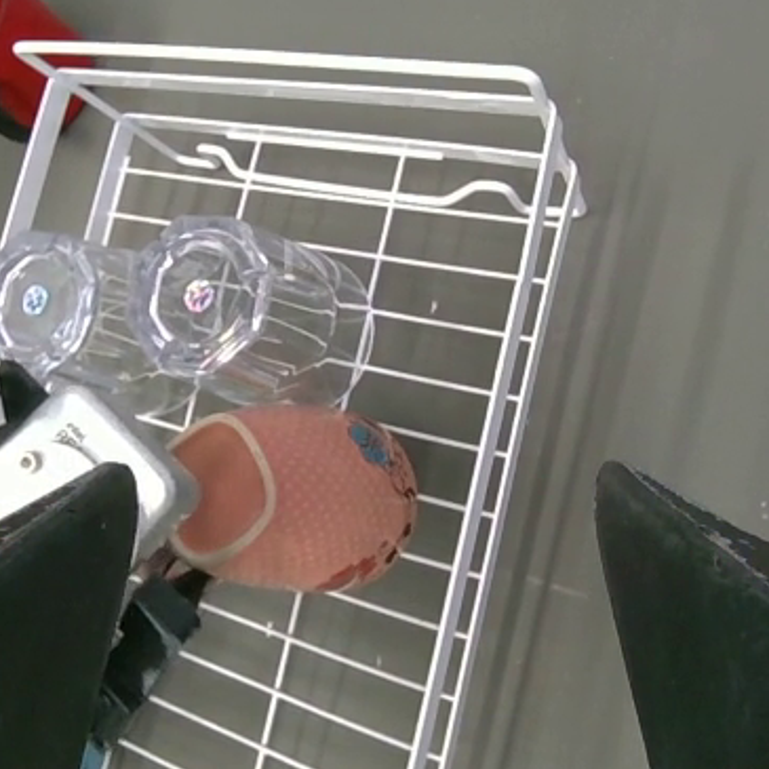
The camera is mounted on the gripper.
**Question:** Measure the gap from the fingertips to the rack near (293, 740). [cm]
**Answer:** about 30.6 cm

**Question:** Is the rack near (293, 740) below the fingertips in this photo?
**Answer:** yes

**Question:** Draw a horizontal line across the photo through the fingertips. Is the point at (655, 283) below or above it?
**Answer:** above

